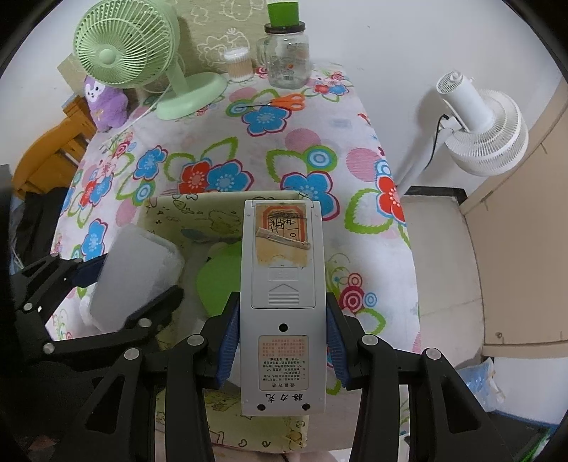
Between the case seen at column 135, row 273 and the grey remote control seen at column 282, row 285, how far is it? Estimated: 10.3 centimeters.
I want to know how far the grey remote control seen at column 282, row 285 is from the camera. 10.8 centimeters from the camera.
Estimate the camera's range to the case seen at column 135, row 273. About 12.5 centimeters.
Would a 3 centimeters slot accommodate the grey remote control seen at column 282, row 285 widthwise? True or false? False
